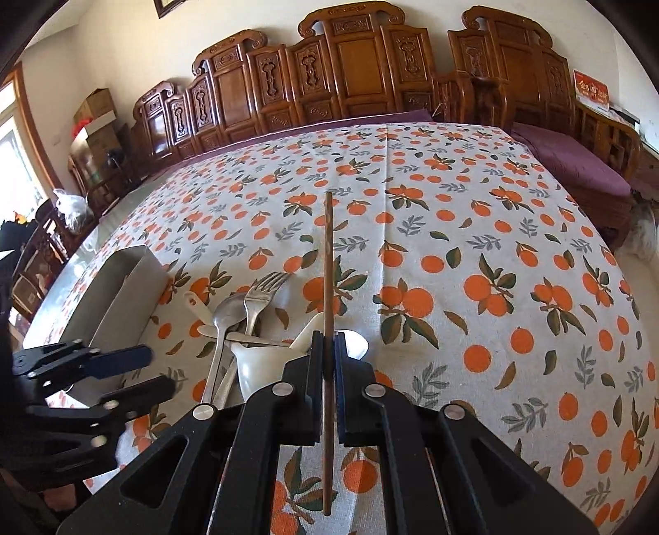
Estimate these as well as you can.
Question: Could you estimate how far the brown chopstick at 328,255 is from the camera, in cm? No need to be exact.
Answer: I'd estimate 16 cm.

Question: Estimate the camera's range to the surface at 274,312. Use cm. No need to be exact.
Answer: 21 cm from the camera.

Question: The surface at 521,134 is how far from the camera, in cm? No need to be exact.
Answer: I'd say 59 cm.

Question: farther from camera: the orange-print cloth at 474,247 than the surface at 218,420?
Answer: Yes

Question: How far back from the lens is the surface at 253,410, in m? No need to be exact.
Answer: 0.07 m, roughly.

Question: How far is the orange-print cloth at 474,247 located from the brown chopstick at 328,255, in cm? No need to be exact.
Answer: ~15 cm

